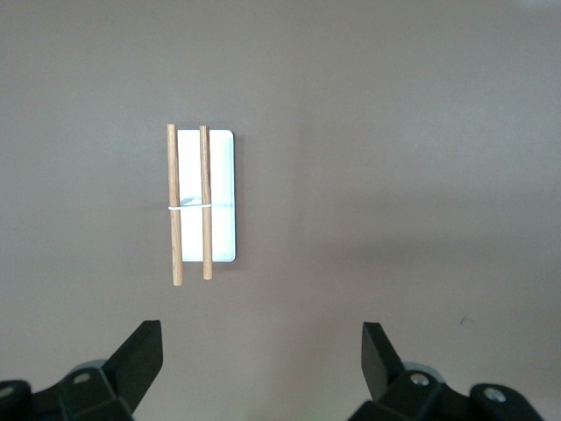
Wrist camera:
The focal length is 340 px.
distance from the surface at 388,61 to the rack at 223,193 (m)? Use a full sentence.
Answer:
The actual distance between the surface at 388,61 and the rack at 223,193 is close to 0.377 meters.
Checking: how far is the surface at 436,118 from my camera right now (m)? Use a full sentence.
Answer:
The depth of the surface at 436,118 is 0.615 meters.
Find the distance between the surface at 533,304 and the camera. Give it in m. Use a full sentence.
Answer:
From the lens, the surface at 533,304 is about 0.667 meters away.
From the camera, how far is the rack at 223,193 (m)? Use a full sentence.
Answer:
The picture puts the rack at 223,193 at a depth of 0.623 meters.
